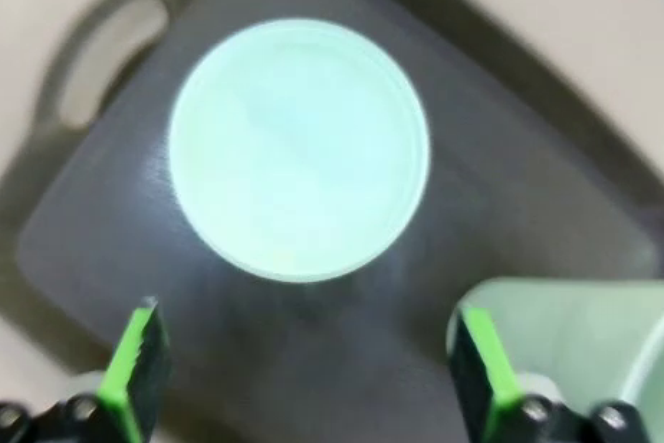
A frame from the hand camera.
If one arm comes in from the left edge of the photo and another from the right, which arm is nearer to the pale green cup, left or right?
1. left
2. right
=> 2
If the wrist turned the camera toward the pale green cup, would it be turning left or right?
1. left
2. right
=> 2
